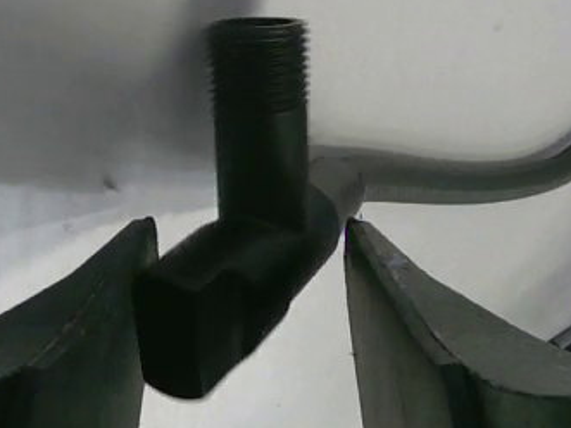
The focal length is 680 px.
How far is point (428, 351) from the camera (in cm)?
7.9
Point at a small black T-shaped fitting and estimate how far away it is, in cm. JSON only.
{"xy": [214, 295], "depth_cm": 10.9}
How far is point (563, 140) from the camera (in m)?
0.32
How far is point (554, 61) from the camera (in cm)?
26.6
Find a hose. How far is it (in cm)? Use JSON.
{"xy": [395, 178], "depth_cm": 23.1}
